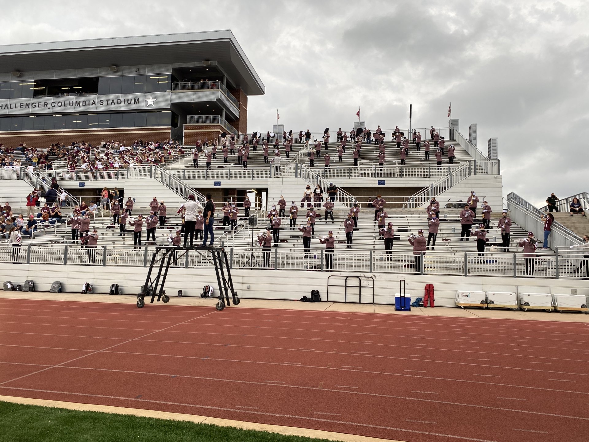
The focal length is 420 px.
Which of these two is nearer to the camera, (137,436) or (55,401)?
(137,436)

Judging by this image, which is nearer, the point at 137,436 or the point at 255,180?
the point at 137,436

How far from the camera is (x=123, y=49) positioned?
42.6 metres

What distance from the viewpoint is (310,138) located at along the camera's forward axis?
36.9 metres

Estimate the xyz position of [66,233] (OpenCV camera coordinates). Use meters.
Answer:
(-12.47, 0.70, 22.97)

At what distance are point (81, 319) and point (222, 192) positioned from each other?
75.9 ft

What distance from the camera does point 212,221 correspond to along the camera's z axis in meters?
15.7

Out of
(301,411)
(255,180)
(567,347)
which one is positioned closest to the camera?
(301,411)

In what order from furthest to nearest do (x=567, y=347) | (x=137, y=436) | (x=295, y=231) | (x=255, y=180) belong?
(x=255, y=180)
(x=295, y=231)
(x=567, y=347)
(x=137, y=436)

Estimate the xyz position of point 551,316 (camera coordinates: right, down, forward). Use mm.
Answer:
(8070, 2988, 13195)

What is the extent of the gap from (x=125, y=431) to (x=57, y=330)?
6660 millimetres

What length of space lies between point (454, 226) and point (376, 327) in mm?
12606

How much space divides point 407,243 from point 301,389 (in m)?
14.7

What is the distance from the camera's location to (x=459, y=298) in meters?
14.7

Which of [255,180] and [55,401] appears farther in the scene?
[255,180]

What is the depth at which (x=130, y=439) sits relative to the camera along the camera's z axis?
13.4ft

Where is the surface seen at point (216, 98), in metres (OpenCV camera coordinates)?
(-7.96, -12.49, 43.06)

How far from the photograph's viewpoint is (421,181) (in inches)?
1101

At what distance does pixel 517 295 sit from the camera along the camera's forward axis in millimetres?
14586

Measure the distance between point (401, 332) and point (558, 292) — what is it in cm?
780

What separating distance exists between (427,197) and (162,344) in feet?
67.9

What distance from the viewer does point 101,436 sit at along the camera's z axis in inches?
163

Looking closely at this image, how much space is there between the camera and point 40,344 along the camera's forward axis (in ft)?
27.6
